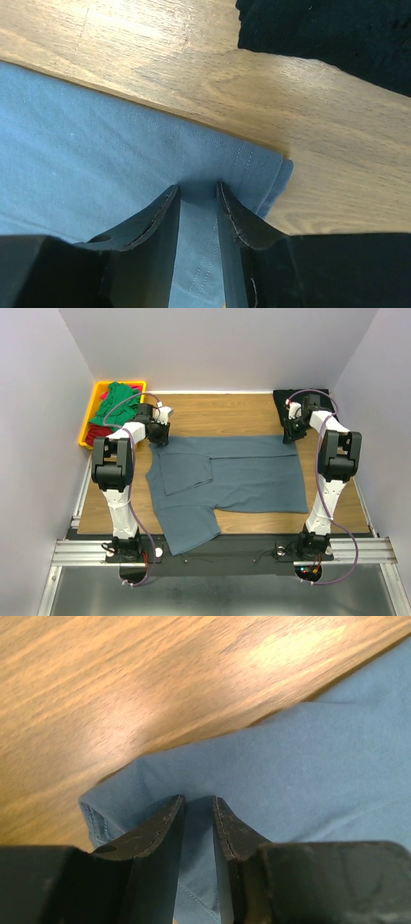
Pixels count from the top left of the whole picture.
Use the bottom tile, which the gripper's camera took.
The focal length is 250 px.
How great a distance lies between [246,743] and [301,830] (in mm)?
70

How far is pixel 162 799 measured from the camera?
0.490 ft

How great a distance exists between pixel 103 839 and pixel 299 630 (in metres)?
0.16

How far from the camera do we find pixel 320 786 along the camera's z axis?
0.520 ft

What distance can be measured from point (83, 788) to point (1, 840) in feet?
0.19

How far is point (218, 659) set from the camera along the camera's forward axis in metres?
0.13

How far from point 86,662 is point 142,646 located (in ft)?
0.10

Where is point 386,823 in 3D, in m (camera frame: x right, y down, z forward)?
(0.122, 0.034, 0.169)

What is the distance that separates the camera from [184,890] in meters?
0.17

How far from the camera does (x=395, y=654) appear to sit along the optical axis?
0.463ft

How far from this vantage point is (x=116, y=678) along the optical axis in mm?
129

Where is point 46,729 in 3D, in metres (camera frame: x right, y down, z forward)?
(-0.085, -0.023, 0.132)

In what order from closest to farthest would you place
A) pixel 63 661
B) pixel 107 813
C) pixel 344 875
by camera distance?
pixel 344 875 → pixel 63 661 → pixel 107 813

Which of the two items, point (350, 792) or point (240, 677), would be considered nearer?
point (240, 677)

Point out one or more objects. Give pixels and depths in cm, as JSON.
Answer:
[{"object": "cloth", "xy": [309, 764], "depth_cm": 15.4}]

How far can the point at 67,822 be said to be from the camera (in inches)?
5.77

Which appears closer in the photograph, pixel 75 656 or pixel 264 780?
pixel 75 656

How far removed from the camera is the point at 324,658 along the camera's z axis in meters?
0.14
